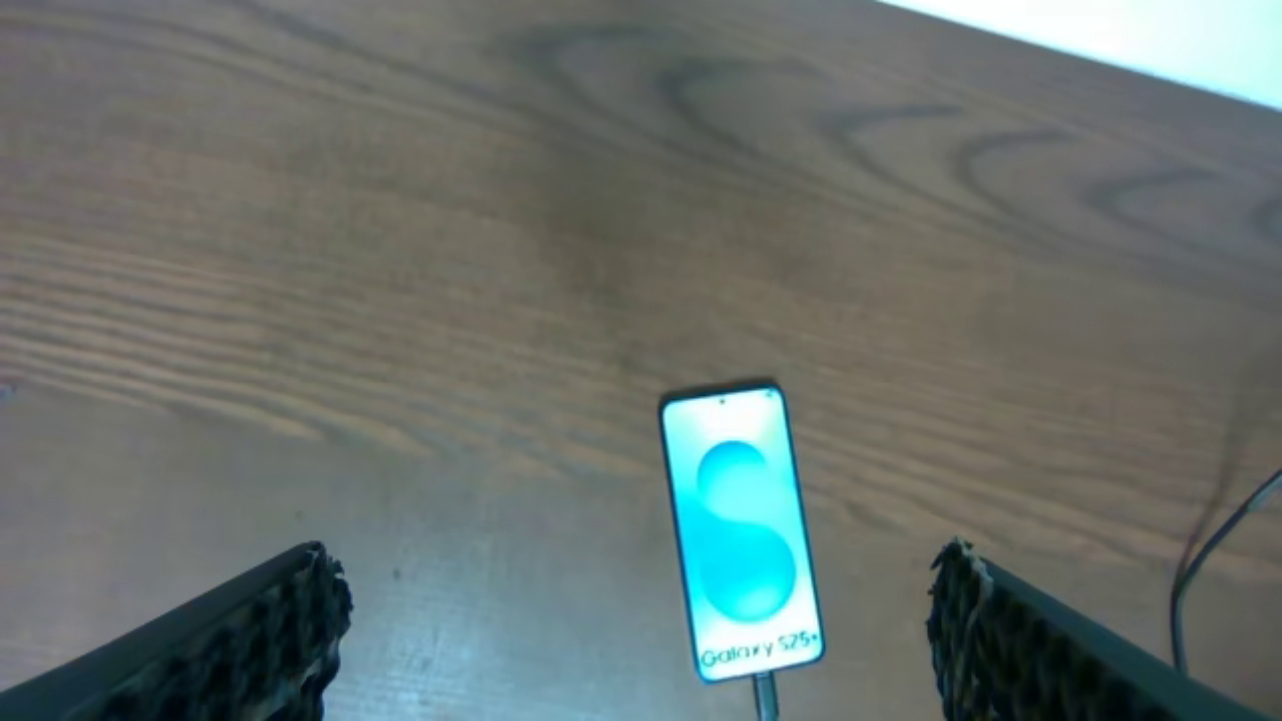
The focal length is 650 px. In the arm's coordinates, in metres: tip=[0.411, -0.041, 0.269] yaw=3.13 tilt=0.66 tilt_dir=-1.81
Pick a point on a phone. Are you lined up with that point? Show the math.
Phone: pixel (724, 421)
Going straight down, the gripper lands at: (556, 508)
Error right in the image ~ 0.092 m
Error up in the image ~ 0.049 m
Image right, in the arm's axes = (cos(yaw), sin(yaw)) = (cos(3.13), sin(3.13)) = (-1.000, 0.012)
Image up, in the arm's axes = (-sin(yaw), cos(yaw)) = (-0.012, -1.000)
Move = error right * image right + error up * image up = 0.092 * (-1.000, 0.012) + 0.049 * (-0.012, -1.000) = (-0.093, -0.048) m
Goal = tip + move = (0.411, -0.041) + (-0.093, -0.048) = (0.318, -0.089) m
Distance to move = sqrt((-0.093)**2 + (-0.048)**2) = 0.105 m
Lined up (within 0.02 m)? 0.105 >= 0.02, so no
